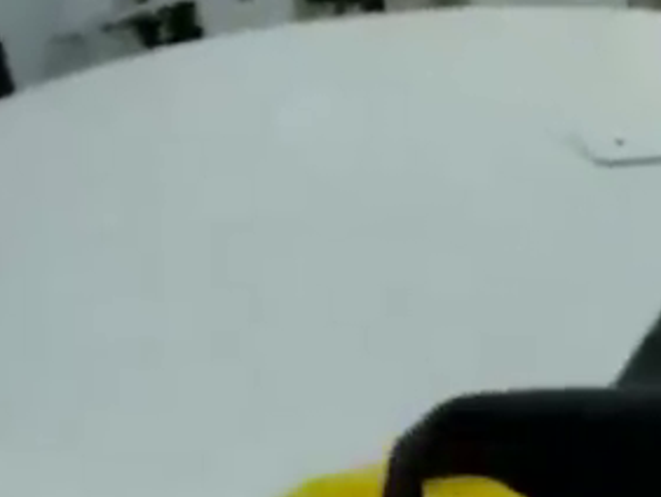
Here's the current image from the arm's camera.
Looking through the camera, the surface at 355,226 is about 28 cm away.
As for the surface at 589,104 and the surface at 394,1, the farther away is the surface at 394,1.
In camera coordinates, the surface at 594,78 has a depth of 44 cm.
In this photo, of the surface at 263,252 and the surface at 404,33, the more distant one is the surface at 404,33.
